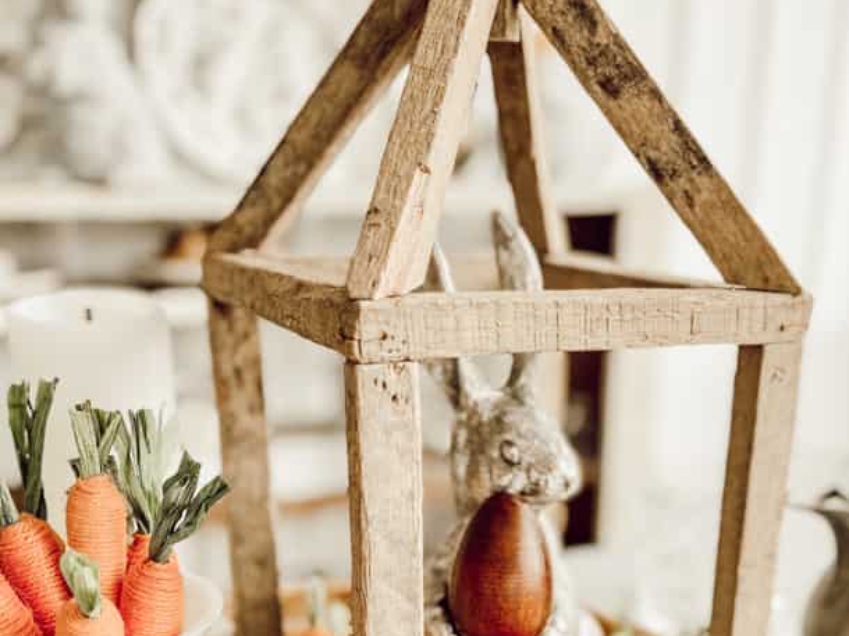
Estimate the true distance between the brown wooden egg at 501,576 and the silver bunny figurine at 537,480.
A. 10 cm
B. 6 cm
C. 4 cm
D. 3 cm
C
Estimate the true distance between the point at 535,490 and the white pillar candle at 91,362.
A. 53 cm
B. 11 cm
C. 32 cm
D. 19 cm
D
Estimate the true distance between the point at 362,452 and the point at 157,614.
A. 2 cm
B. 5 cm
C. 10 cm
C
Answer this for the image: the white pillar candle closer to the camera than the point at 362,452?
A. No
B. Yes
A
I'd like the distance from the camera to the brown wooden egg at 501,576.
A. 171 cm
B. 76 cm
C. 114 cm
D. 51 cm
D
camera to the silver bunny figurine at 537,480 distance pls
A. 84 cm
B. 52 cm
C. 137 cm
B
